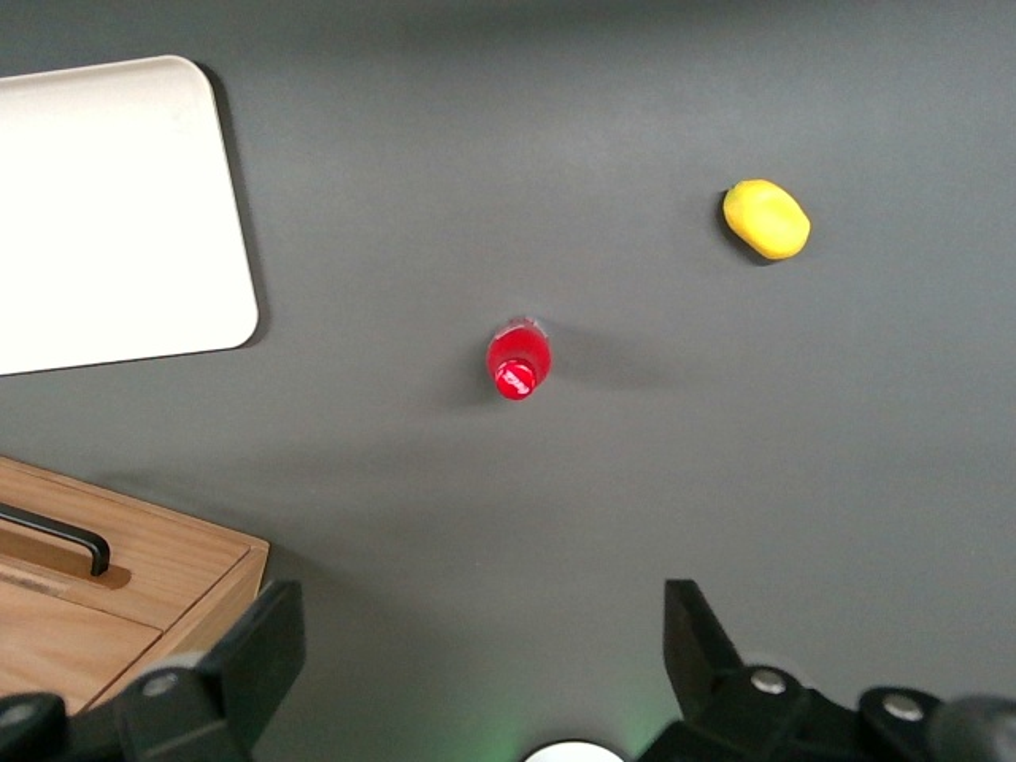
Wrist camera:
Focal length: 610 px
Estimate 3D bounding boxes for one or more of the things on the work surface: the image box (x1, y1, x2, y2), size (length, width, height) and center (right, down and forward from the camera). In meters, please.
- red bottle: [487, 318, 552, 402], [0.047, 0.045, 0.149], [0.010, -0.026, 0.526] m

